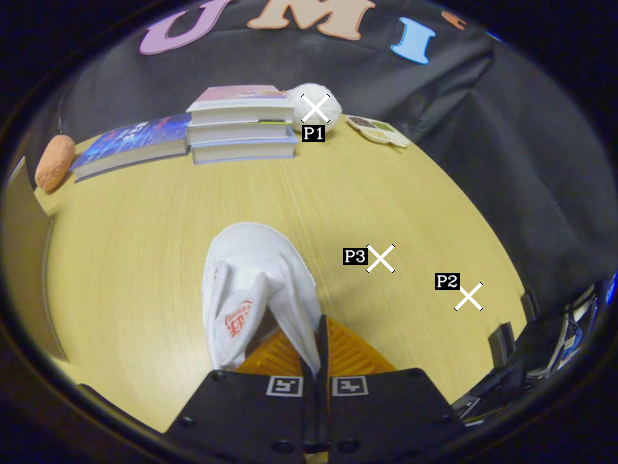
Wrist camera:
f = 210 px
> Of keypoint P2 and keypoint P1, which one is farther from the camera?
keypoint P1
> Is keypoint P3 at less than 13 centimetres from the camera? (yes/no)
no
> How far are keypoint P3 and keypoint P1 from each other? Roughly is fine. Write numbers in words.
thirty-two centimetres
